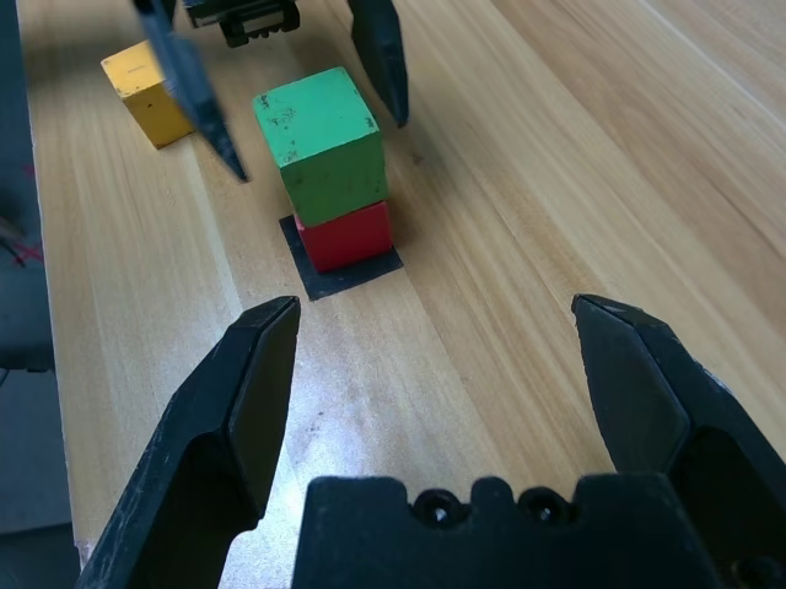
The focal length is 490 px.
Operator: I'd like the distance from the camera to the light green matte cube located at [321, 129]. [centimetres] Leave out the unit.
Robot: 18.0
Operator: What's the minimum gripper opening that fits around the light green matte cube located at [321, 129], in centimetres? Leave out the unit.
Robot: 3.9
